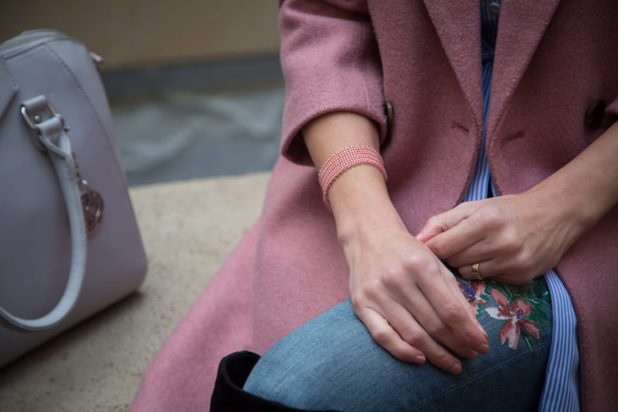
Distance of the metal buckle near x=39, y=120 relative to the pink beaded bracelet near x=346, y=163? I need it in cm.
33.9
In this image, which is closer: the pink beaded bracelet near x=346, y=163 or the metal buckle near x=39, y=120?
pink beaded bracelet
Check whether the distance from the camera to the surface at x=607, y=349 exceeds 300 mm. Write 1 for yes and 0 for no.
1
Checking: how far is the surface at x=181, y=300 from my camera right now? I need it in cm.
101.9
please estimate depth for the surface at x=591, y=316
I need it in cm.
61.8
